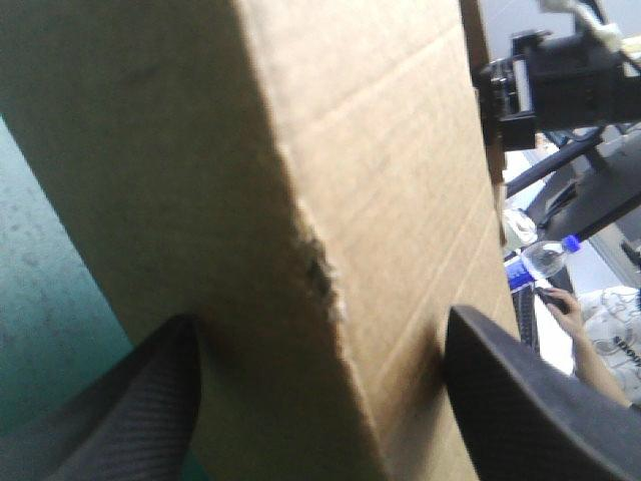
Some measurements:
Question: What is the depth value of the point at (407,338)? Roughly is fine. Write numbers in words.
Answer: eleven centimetres

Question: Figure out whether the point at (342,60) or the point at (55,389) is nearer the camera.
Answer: the point at (342,60)

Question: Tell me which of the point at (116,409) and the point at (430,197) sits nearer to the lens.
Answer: the point at (116,409)

